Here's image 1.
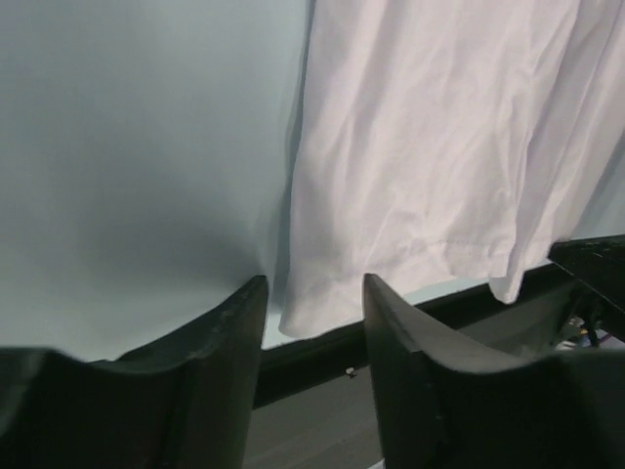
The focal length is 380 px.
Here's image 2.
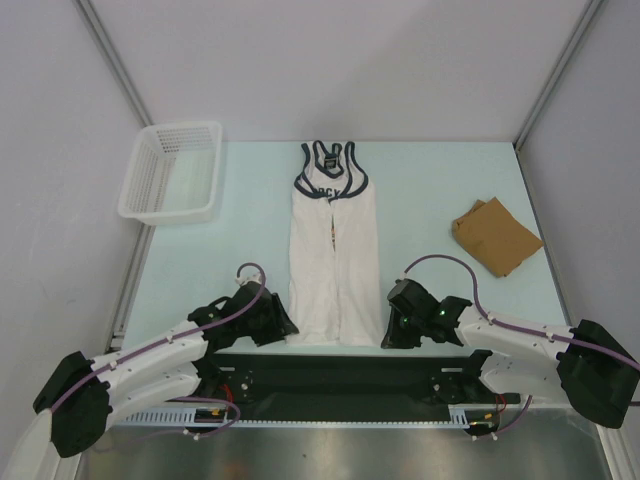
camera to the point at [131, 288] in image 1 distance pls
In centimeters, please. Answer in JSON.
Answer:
{"result_cm": 11.4}
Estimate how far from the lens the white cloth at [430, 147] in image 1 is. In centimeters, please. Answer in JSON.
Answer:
{"result_cm": 15.2}
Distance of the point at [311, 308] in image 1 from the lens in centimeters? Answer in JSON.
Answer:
{"result_cm": 14.5}
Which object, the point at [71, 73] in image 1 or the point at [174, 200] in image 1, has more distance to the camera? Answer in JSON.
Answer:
{"result": "point at [174, 200] in image 1"}
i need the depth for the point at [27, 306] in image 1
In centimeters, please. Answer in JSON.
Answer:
{"result_cm": 10.0}
